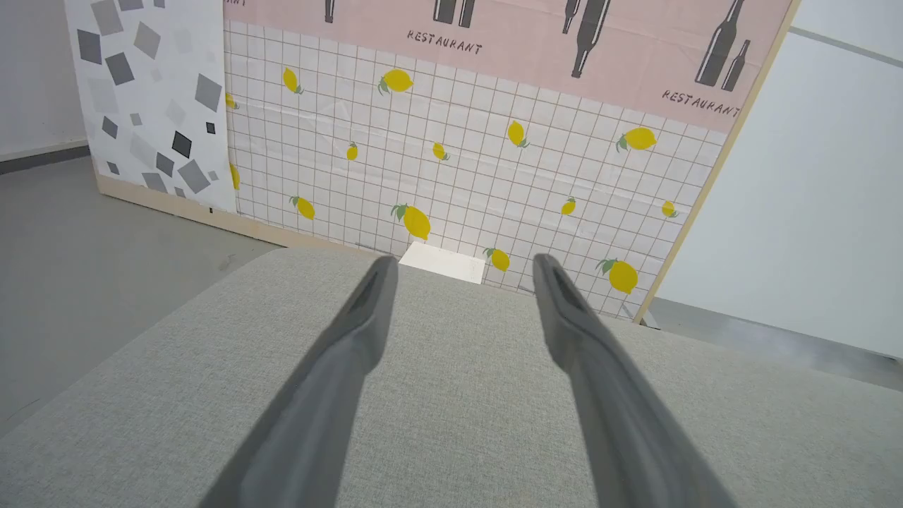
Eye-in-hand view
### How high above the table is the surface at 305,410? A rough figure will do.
Measured up from the table, the surface at 305,410 is at 0.19 metres.

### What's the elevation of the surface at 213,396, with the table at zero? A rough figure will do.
Relative to the table, the height of the surface at 213,396 is 0.00 metres.

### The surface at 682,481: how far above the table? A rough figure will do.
Relative to the table, the height of the surface at 682,481 is 0.19 metres.

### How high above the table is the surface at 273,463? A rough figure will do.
Relative to the table, the height of the surface at 273,463 is 0.18 metres.

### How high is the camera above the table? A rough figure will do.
The camera is 0.24 metres above the table.

